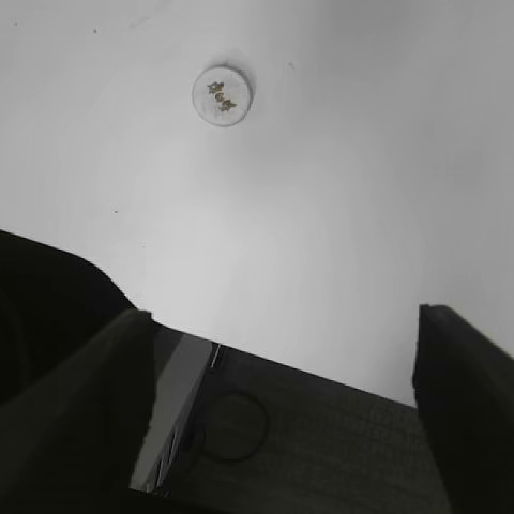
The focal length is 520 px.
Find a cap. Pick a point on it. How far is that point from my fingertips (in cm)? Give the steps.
Where the fingertips would meet: pixel (288, 347), depth ≈ 12.1 cm
Cap: pixel (223, 96), depth ≈ 26.1 cm
Ahead = object depth − fingertip depth = 26.1 − 12.1 = 14.0 cm
Right of the fingertips ≈ -3.4 cm
Down from the fingertips ≈ -9.5 cm
Total distance = √(ahead² + right² + down²) = √(14.0² + (-3.4)² + (-9.5)²) = 17.3 cm
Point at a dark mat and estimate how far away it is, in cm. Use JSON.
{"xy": [356, 439], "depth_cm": 119.0}
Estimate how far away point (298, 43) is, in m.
0.262
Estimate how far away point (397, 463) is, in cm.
120.6
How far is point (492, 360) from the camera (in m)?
0.092
